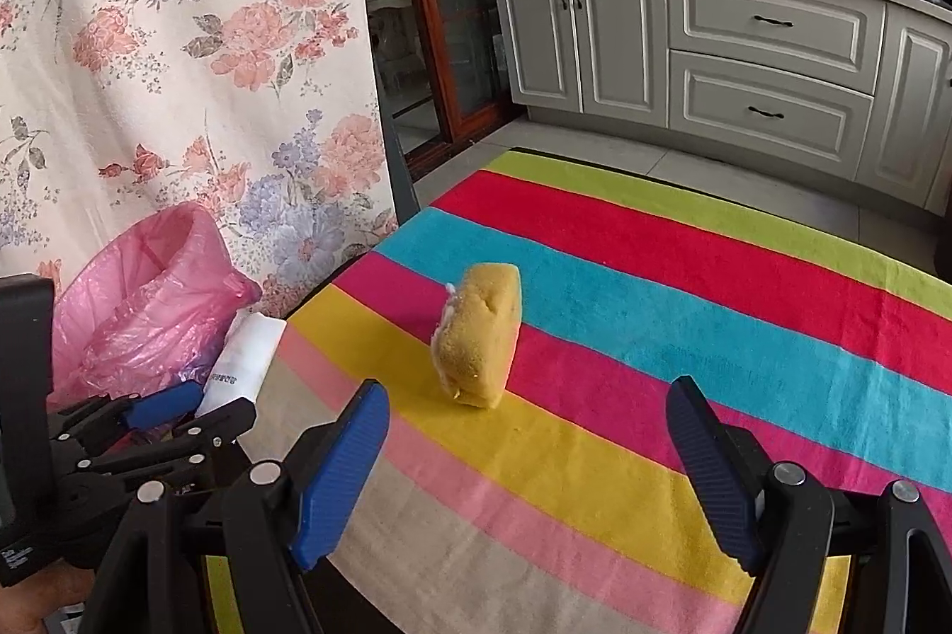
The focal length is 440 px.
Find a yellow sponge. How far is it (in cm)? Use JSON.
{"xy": [475, 339], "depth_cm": 19.0}
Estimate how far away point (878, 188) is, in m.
1.128
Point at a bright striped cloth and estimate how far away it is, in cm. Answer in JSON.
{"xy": [538, 540], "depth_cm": 16.4}
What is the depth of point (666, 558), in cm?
14.8
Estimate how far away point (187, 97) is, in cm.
35.7
